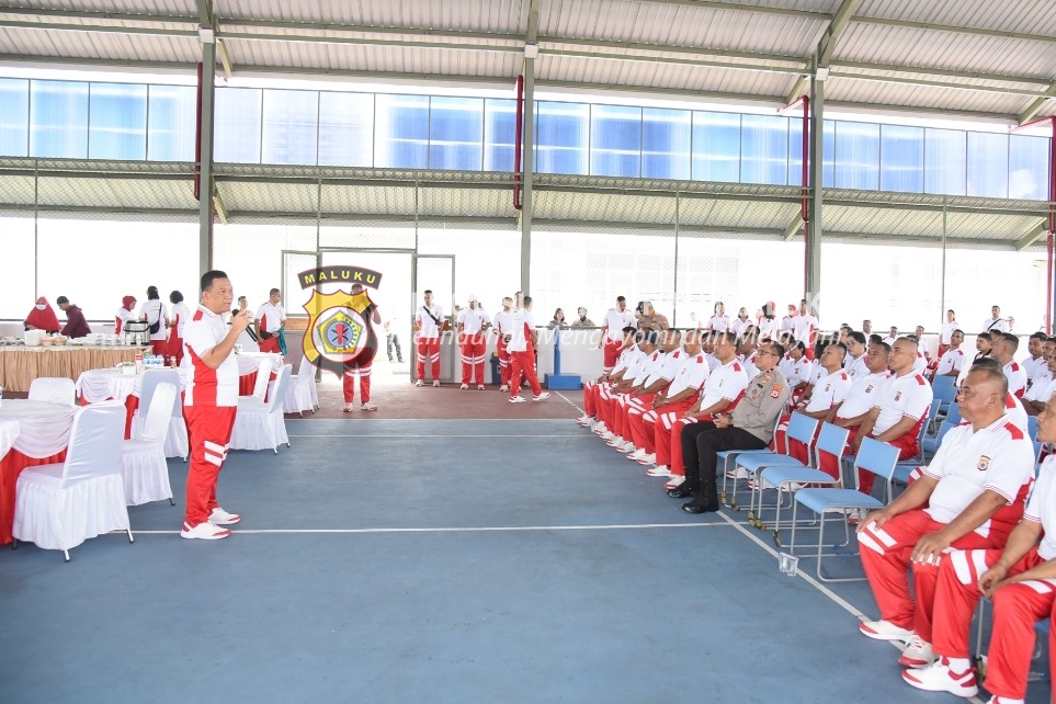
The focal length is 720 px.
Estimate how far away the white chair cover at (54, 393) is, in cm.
546.1
